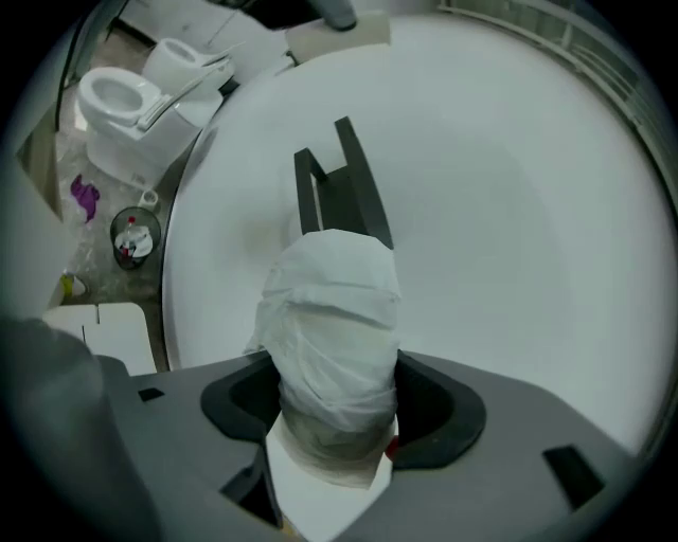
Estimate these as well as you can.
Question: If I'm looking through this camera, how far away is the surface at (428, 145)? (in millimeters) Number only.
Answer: 193

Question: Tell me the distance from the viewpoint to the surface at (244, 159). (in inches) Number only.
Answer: 13.0

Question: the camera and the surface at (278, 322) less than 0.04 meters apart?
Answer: no

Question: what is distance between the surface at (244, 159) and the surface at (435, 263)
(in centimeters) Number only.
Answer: 48.1

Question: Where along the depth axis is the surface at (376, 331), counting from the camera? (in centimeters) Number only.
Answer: 8.4

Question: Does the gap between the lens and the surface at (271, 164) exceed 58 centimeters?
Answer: no

